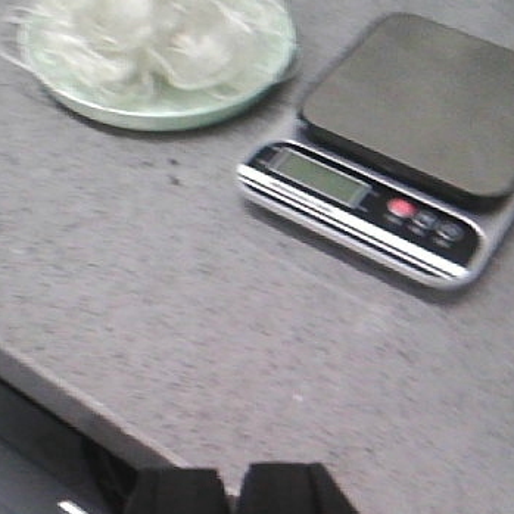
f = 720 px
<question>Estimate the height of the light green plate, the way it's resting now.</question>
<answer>2.5 cm.</answer>
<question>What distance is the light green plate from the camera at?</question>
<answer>45.3 cm.</answer>
